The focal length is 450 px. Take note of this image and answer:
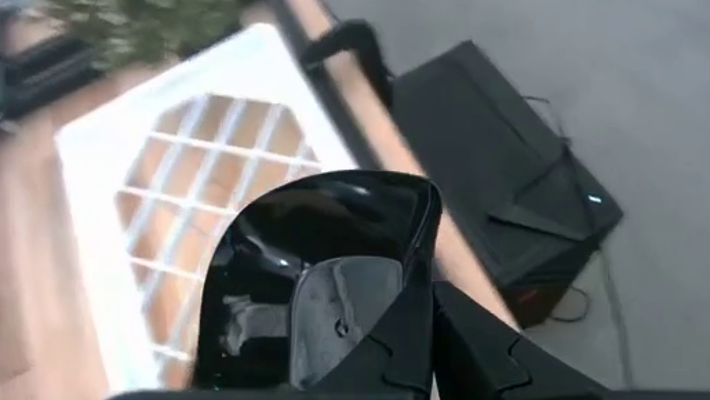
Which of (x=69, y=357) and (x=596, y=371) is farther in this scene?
(x=596, y=371)

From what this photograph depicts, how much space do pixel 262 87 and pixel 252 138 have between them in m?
0.033

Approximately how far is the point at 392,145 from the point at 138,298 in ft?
0.749

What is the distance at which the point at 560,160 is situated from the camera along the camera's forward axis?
2.419ft

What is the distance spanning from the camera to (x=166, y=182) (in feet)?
0.837

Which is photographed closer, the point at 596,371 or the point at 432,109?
the point at 432,109

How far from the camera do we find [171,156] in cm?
26.3

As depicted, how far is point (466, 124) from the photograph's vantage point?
81.4cm

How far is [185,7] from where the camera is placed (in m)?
0.344

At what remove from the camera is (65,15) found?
346 mm

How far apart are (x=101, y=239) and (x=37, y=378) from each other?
23.5cm

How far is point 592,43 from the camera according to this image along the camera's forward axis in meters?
1.452

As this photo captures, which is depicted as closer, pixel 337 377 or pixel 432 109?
pixel 337 377

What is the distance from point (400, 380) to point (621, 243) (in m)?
1.284

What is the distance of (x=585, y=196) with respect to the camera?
0.700 metres

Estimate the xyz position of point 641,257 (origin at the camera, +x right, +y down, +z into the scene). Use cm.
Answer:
(74.6, 14.8, 110.5)

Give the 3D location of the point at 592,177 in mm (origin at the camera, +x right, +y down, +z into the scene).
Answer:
(390, -38, 712)
